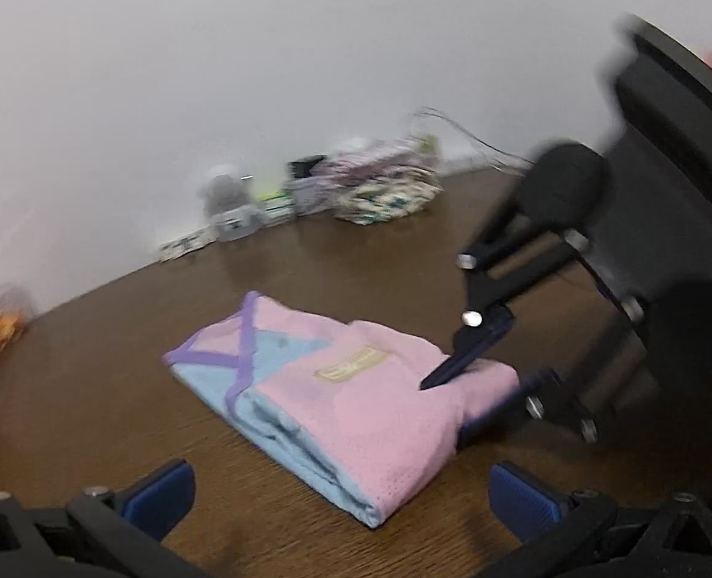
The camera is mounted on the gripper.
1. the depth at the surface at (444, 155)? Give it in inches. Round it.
Roughly 36 in from the viewpoint.
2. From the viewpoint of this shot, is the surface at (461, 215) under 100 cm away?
yes
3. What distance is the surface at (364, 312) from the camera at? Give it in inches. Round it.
Looks like 15 in.
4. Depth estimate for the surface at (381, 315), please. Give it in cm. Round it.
The camera is 38 cm from the surface at (381, 315).
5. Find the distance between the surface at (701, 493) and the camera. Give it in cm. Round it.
It's 15 cm away.
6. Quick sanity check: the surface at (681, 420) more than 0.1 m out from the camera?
yes
